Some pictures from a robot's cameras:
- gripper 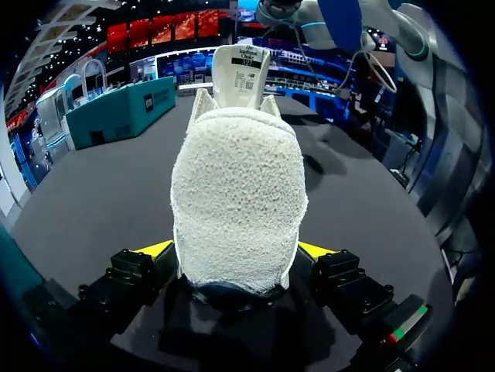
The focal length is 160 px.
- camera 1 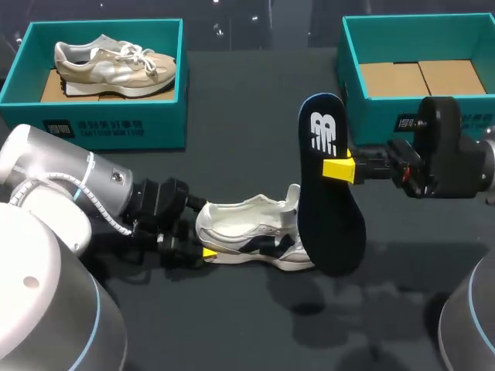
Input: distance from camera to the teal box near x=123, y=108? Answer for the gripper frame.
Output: About 0.297 metres.
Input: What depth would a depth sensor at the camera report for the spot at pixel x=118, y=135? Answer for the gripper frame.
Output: About 0.339 metres.
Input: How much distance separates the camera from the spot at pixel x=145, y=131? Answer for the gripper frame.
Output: About 0.384 metres.
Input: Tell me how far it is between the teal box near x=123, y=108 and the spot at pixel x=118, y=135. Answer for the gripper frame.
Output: About 0.080 metres.
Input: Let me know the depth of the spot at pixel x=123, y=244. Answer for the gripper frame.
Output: About 0.135 metres.
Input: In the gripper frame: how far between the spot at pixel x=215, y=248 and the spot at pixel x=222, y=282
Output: About 0.020 metres.
